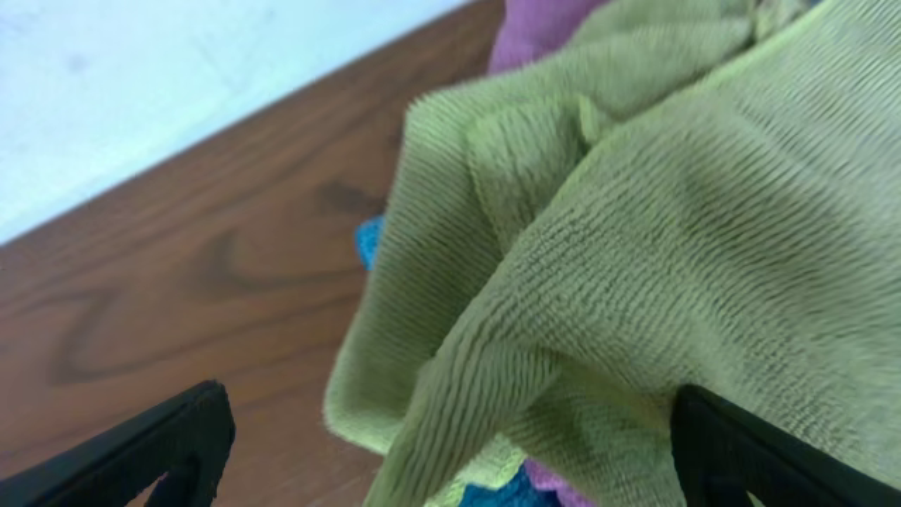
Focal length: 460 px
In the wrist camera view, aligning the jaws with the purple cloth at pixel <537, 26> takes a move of 3.0 centimeters right and 7.7 centimeters up.
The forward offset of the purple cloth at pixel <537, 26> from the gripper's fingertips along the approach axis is 9.9 centimeters.
